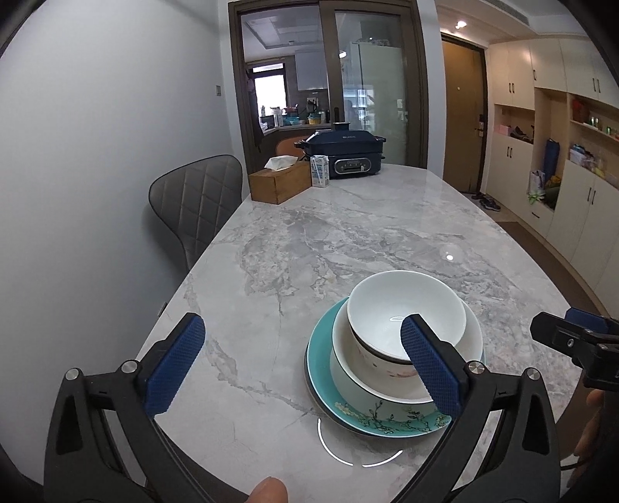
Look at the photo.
> Give a pixel on a teal floral plate, and its distance along the optical axis in m. Write 'skip' for anything that's not in the picture.
(x=387, y=424), 0.17 meters
> I need to know if the marble table at (x=348, y=240) is closer than 0.3 meters to the camera. Write 'skip' for anything that's not in the picture.
no
> Depth of the dark electric cooker from the viewer (m)? Roughly is fine. Write 'skip' for anything that's not in the picture.
0.85 meters
> Point to a shallow white bowl. Write 'skip' for anything that's not in the picture.
(x=387, y=387)
